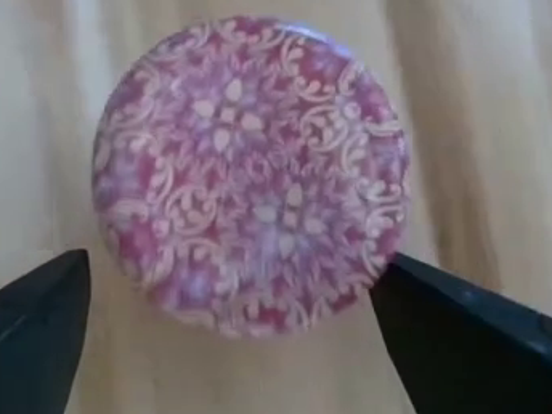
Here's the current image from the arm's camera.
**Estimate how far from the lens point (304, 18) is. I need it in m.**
0.132 m.

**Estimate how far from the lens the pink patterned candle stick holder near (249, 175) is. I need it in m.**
0.088 m.

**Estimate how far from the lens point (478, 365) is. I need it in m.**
0.080 m.

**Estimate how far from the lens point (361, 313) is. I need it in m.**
0.130 m.

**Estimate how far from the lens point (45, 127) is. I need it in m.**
0.114 m.

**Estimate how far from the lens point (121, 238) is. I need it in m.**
0.083 m.

